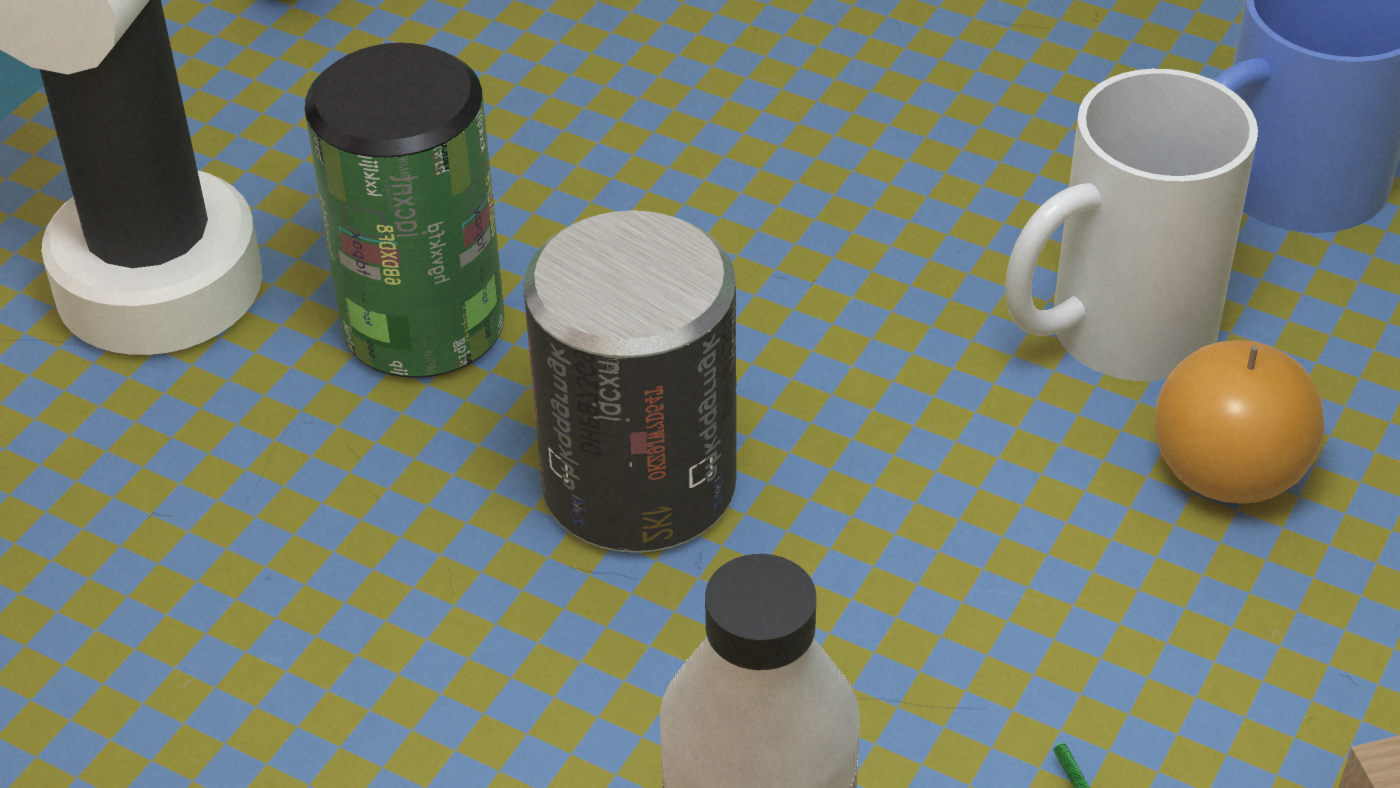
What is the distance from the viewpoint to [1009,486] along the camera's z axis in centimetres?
89.9

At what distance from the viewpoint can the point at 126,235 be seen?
0.927 meters

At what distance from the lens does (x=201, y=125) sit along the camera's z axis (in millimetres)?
1058

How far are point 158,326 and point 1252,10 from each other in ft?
1.501

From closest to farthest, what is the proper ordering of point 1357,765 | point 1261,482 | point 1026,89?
point 1357,765
point 1261,482
point 1026,89

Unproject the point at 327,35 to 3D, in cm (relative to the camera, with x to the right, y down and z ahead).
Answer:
(-17.4, -16.7, 110.3)

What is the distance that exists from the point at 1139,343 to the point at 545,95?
1.001 feet

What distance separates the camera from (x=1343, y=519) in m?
0.885

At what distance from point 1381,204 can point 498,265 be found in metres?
0.376

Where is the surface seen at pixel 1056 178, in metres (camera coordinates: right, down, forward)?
(0.154, -0.093, 1.024)

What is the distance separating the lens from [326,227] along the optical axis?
0.907 meters

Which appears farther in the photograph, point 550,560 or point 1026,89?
point 1026,89

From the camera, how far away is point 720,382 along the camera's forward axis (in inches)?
32.82

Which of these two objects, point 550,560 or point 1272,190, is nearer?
point 550,560

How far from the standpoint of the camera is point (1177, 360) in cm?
93.2

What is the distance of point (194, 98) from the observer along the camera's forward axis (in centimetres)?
107.1

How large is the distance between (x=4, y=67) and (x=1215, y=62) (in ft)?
5.207

